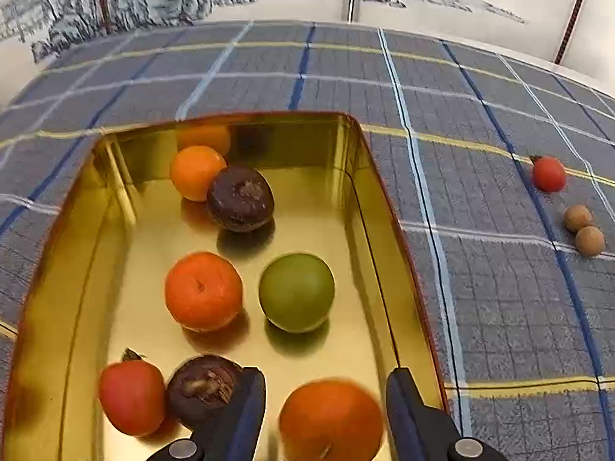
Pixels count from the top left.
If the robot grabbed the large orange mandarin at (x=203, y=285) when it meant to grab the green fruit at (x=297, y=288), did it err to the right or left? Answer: Left
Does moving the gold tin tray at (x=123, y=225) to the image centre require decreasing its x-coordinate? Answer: No
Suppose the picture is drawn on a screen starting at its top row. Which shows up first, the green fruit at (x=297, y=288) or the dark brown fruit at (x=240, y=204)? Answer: The dark brown fruit
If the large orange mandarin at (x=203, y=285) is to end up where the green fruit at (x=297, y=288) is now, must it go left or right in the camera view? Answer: Right
